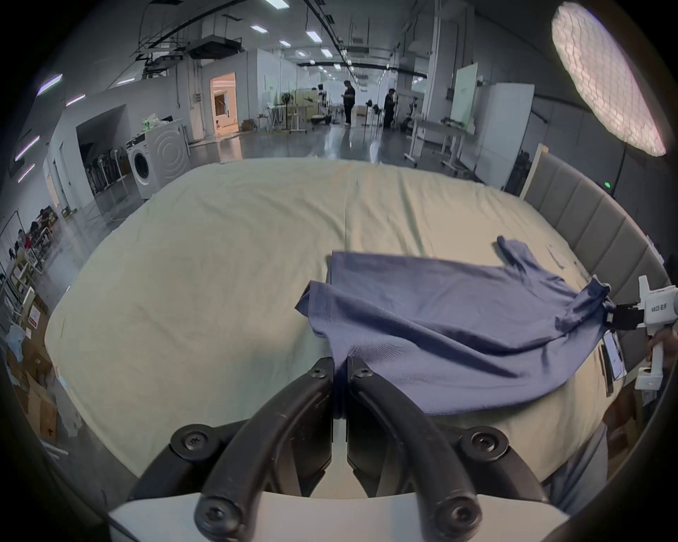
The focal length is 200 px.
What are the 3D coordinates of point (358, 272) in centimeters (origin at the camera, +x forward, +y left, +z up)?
(33.6, -3.2, -0.1)

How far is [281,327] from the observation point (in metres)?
0.266

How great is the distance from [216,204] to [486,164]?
353.9 centimetres

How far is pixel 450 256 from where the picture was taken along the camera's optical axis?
392 millimetres

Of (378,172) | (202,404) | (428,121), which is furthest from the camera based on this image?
(428,121)

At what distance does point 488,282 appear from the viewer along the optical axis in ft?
1.109

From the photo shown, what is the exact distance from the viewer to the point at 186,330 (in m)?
0.243

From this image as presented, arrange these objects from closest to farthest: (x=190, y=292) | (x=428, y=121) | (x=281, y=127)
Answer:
(x=190, y=292), (x=428, y=121), (x=281, y=127)

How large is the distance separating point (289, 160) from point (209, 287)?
2.448ft

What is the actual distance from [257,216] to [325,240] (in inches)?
7.73

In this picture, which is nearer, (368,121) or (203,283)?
(203,283)

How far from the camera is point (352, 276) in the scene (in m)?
0.328

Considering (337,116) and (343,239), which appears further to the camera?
(337,116)

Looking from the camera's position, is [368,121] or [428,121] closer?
[428,121]

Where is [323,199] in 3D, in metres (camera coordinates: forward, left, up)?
(0.525, 0.043, 0.198)

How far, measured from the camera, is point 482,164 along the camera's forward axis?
7.861 ft

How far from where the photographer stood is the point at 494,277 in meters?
0.349

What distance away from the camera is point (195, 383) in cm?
19.4

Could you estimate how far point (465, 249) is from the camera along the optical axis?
416mm

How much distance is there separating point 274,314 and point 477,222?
2.030 ft

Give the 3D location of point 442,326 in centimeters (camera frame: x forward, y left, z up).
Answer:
(25.1, -14.5, -7.6)

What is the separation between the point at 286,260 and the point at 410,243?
0.840ft

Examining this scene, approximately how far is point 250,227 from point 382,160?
2837 mm
